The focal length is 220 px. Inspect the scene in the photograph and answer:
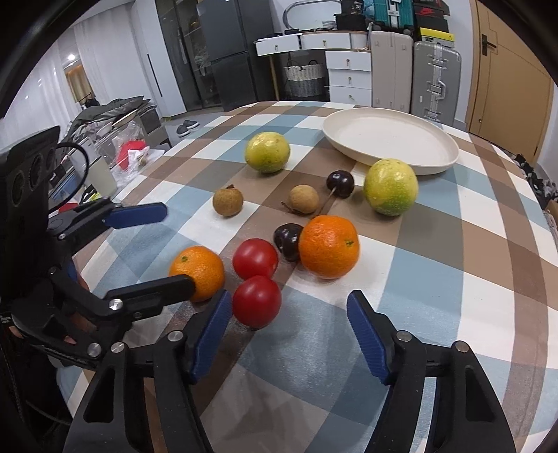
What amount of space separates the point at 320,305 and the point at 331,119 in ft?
0.896

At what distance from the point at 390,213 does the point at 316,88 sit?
1.828 metres

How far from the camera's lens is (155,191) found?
0.890 feet

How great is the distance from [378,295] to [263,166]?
0.170 meters

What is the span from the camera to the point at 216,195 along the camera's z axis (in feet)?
0.618

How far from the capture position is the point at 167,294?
4.25 inches

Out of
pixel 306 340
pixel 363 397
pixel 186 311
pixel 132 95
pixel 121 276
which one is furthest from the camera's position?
pixel 132 95

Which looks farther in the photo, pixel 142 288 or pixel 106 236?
pixel 106 236

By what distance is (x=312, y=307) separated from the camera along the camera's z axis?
0.450 feet

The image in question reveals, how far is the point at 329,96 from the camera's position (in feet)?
4.972

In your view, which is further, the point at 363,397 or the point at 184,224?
the point at 184,224

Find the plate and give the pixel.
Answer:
[450,159]

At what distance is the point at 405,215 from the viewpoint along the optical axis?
0.176 meters

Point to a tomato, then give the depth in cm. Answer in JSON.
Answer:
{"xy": [256, 301], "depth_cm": 11.4}

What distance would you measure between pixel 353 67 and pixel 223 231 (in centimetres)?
165.9

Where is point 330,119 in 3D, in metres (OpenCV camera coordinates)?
(0.062, -0.183, 0.281)

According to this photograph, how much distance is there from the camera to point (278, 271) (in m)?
0.158

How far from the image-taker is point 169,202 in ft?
0.796

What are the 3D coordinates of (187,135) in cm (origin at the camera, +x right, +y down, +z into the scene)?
(-101.9, -106.9, 178.2)
